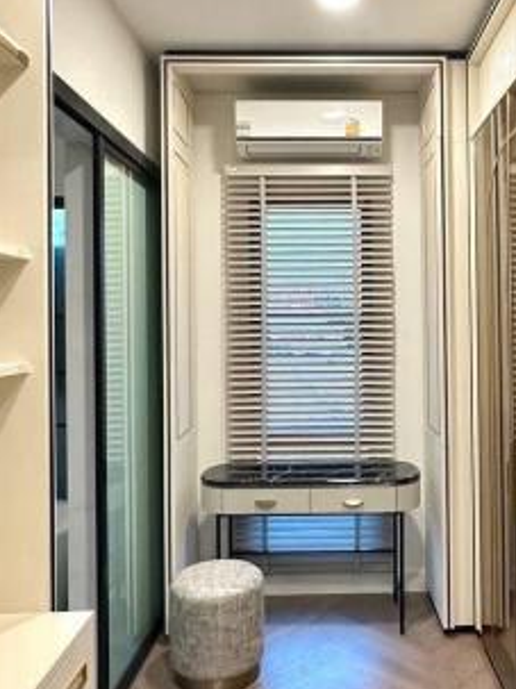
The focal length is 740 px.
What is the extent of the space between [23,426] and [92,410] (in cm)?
110

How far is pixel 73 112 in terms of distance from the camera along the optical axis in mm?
2510

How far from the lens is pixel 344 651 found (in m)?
3.37

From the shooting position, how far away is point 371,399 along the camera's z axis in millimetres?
3962

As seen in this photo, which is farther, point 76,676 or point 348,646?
point 348,646

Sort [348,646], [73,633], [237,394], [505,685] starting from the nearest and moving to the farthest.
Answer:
1. [73,633]
2. [505,685]
3. [348,646]
4. [237,394]

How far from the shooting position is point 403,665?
3.20 m

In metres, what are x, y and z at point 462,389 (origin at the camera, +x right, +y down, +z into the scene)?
(0.94, 0.21, 3.33)

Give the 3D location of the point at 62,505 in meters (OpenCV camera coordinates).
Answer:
(-0.62, 0.52, 2.55)

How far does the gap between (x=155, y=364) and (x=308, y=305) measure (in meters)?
0.87

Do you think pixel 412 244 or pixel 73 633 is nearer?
pixel 73 633

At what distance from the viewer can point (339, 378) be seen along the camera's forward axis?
3.95m

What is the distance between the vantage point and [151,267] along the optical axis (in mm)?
3584

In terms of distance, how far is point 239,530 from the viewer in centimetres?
408

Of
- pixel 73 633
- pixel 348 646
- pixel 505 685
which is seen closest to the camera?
pixel 73 633

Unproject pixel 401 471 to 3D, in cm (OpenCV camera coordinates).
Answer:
(73, 63, 367)

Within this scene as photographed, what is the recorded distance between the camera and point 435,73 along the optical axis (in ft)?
11.1

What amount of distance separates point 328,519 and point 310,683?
102 centimetres

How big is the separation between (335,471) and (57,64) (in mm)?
2275

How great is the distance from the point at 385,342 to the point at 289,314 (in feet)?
1.75

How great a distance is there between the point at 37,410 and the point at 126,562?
170cm

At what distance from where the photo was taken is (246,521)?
13.4 feet
